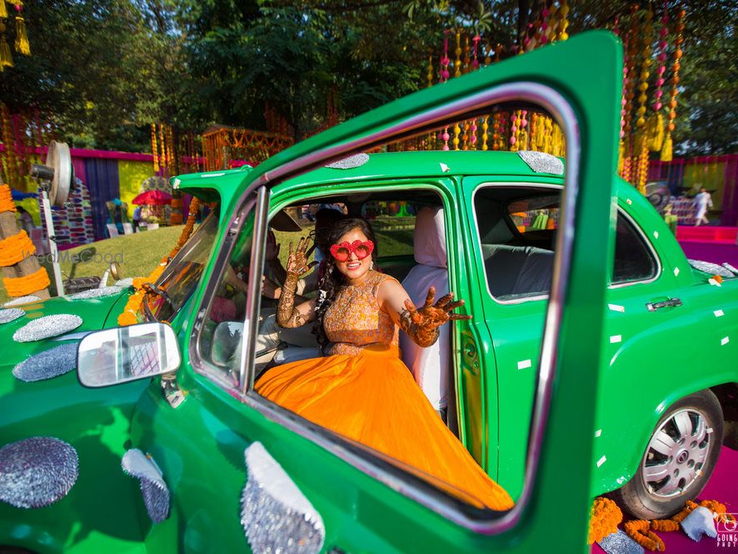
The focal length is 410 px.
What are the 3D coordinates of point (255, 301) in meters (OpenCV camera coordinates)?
(-0.33, 0.07, 1.21)

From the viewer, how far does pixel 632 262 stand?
6.96ft

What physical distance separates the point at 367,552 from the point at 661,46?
6.79m

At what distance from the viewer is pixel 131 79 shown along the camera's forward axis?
11428 mm

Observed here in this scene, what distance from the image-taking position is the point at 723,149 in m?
22.7

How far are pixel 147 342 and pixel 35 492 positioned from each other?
0.63m

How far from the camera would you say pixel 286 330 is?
2.51 m

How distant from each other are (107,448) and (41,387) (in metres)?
0.37

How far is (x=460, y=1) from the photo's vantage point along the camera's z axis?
20.5 ft

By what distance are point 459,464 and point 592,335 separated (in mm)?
1003

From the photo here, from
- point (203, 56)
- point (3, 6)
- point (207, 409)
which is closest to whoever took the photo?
point (207, 409)

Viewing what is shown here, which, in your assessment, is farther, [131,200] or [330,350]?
[131,200]

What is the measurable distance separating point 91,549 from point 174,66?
20.8 metres

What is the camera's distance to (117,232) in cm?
1752

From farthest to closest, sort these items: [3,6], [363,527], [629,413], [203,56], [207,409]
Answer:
[203,56] > [3,6] > [629,413] > [207,409] > [363,527]

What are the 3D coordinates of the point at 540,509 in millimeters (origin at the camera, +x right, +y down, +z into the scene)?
(230, 313, 552)

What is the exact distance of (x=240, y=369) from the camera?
1181mm

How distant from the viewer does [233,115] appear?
14805 mm

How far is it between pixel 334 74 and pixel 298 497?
14.0 metres

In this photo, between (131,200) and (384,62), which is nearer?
(384,62)

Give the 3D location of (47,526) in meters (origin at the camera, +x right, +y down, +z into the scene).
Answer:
(-1.01, 0.78, 1.30)

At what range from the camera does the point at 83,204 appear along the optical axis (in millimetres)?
17507

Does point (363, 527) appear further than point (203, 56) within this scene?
No
